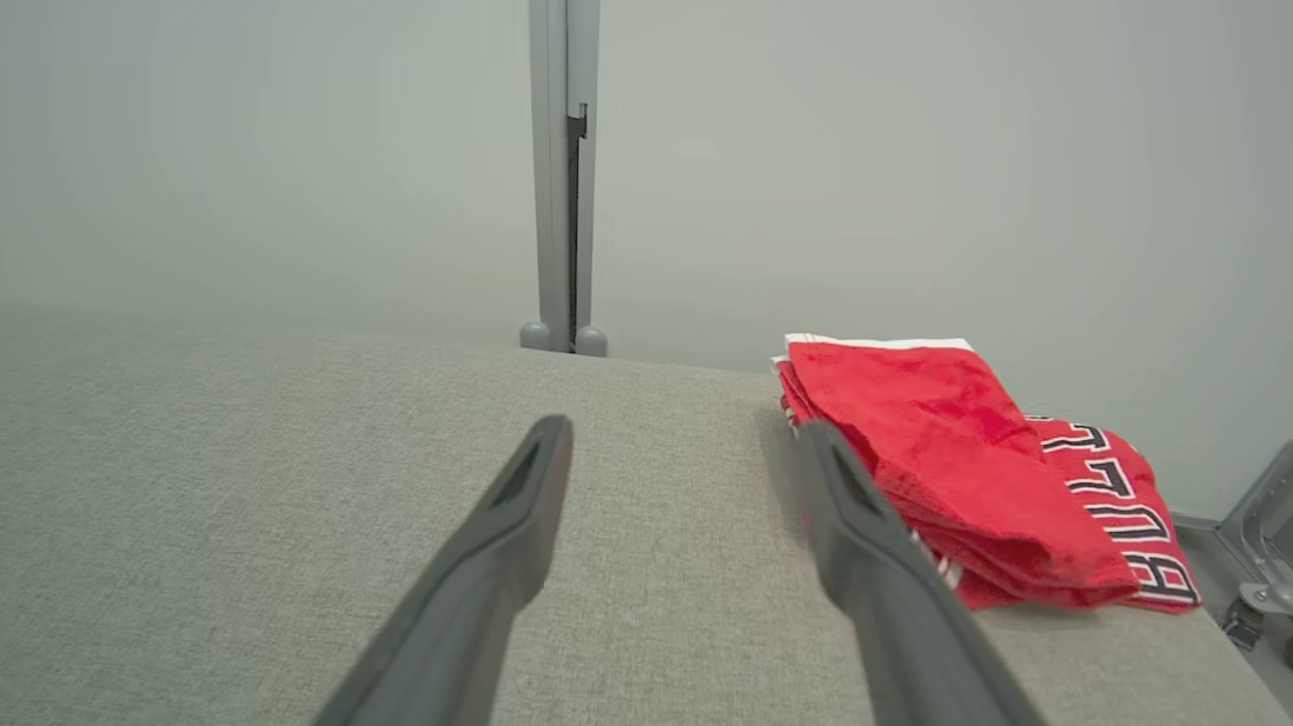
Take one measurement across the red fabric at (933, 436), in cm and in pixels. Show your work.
Physical size ≈ 18.2 cm
Endpoints: (849, 344), (1087, 606)
Apparent size = sqrt((1087 - 849)^2 + (606 - 344)^2) = 354 px
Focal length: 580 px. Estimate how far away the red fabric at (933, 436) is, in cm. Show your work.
Distance = focal length * physical size / apparent size = 580 * 18.2 / 354 = 29.8 cm
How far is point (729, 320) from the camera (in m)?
0.722
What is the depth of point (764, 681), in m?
0.231
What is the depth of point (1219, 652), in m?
0.287
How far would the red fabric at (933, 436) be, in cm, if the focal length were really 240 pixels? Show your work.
Distance = focal length * physical size / apparent size = 240 * 18.2 / 354 = 12.3 cm
